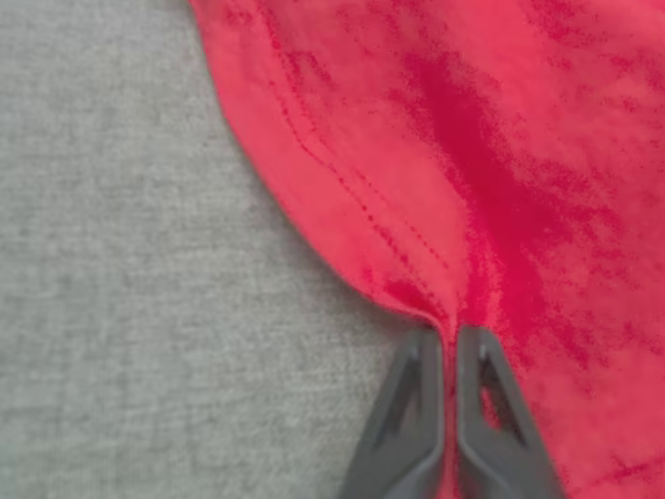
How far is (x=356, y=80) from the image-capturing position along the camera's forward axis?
14.7cm

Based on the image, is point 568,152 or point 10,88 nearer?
point 568,152

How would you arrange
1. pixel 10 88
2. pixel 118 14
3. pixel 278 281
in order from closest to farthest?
pixel 278 281 → pixel 10 88 → pixel 118 14

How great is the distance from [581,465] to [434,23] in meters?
0.095

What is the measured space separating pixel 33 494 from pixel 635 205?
0.098 m

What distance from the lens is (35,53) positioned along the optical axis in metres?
0.161

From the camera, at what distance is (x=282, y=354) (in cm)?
10.7

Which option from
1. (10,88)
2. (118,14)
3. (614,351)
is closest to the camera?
(614,351)

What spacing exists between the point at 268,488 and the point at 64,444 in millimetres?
28

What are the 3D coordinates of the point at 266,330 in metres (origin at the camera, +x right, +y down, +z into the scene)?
(-0.010, 0.013, 0.110)

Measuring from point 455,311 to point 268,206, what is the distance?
43mm

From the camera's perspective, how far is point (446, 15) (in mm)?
140

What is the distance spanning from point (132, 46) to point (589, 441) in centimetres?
13.3

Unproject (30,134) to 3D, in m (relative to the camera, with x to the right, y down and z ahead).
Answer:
(-0.056, -0.021, 0.140)

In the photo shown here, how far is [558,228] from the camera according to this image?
0.112m

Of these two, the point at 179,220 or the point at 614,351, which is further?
the point at 179,220

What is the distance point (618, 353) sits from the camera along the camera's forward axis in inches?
3.78

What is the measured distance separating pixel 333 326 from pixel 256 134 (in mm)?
49

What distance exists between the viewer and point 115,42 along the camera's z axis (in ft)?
0.545

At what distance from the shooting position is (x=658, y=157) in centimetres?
10.6

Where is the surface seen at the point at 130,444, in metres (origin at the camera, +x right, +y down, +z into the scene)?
(-0.027, 0.027, 0.096)

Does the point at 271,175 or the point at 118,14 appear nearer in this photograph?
the point at 271,175

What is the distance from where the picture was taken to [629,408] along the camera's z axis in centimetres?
9.1
